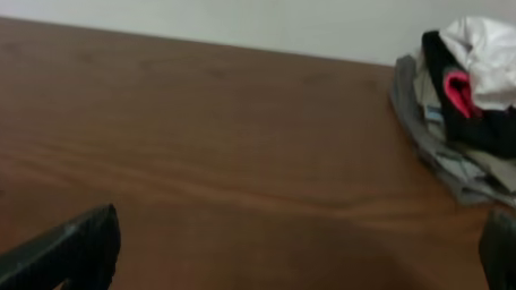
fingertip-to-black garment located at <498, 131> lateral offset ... Right 18.0 cm
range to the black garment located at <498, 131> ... 33.3 cm
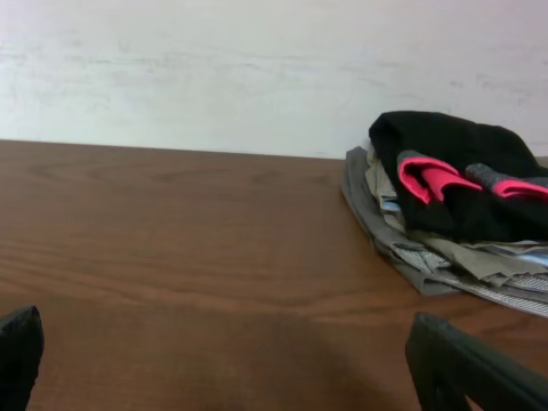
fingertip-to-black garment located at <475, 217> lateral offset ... Right 21.2 cm
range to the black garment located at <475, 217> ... 31.3 cm
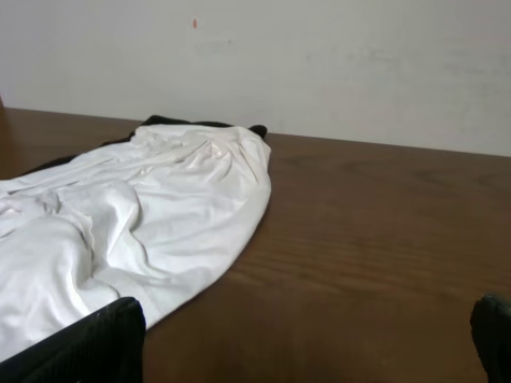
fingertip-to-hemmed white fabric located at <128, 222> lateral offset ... Left 17.3 cm
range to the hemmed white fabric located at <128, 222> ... 33.3 cm
